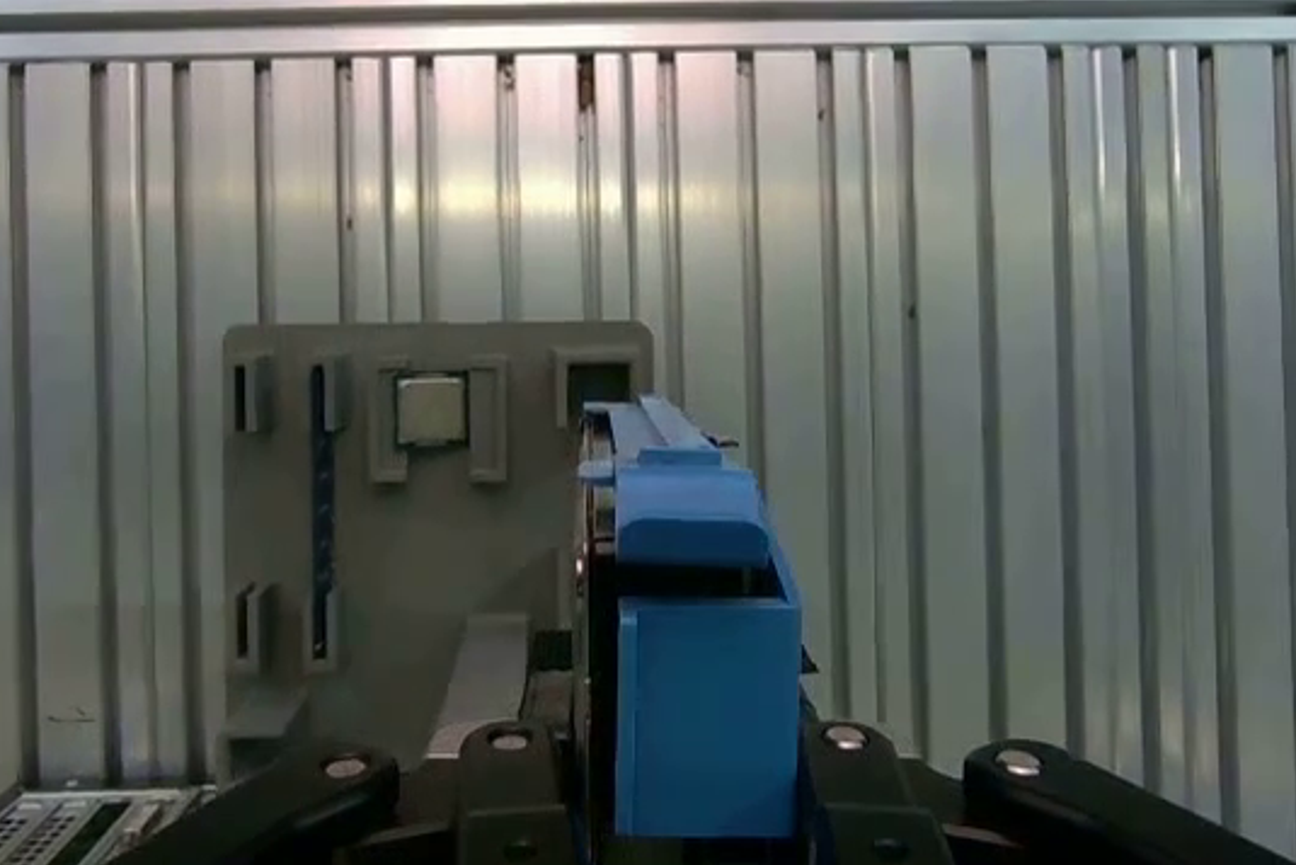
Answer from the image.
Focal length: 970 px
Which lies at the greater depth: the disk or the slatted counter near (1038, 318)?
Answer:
the slatted counter
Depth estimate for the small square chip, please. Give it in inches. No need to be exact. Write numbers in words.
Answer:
eighteen inches
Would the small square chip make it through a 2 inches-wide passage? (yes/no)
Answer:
yes
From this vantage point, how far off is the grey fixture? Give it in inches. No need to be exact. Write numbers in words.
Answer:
eighteen inches
